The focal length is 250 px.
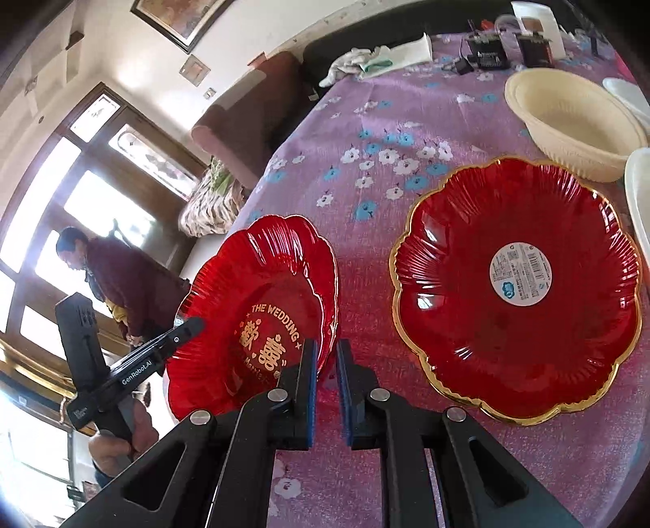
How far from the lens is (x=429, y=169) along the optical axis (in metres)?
0.196

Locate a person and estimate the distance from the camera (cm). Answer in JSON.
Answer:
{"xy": [118, 280], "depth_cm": 89.9}

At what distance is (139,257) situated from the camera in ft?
3.289

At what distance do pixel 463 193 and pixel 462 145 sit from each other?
75 mm

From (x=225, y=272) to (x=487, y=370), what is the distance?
0.800ft

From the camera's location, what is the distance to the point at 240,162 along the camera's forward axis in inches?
47.30

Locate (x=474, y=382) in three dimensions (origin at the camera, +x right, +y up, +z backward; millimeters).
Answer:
(78, -52, -101)

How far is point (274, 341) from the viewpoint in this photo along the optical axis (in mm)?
208

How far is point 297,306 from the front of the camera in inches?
8.21

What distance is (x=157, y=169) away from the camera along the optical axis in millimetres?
2422

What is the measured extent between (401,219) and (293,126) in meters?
1.273

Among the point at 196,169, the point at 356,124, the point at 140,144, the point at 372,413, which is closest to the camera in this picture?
the point at 372,413

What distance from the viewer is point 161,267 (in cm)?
111.4

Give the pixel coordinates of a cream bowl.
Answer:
(569, 122)

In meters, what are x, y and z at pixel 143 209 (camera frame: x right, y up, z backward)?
(-2.153, 0.860, -2.378)

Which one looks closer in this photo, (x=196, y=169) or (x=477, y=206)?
(x=477, y=206)

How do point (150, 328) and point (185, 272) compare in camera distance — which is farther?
point (185, 272)

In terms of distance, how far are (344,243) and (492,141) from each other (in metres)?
0.176

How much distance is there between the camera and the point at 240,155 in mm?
1182
